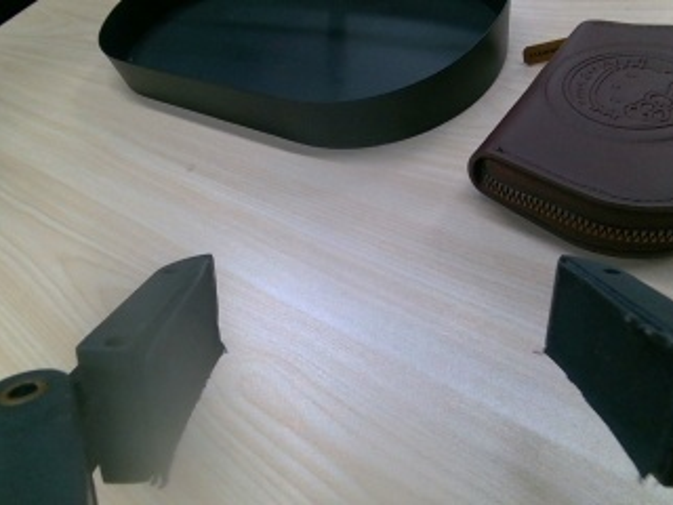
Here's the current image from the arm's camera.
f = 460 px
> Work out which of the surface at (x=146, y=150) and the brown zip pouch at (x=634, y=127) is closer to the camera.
Pretty sure it's the brown zip pouch at (x=634, y=127).
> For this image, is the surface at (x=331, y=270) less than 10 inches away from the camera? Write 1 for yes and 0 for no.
1
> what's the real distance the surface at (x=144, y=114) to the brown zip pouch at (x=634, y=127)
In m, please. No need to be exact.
It comes to 0.28 metres.
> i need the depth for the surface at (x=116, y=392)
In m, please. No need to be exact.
Roughly 0.07 metres.
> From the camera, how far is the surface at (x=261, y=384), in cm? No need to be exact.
Approximately 17 centimetres.
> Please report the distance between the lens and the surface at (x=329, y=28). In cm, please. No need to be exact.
Estimated at 30 centimetres.
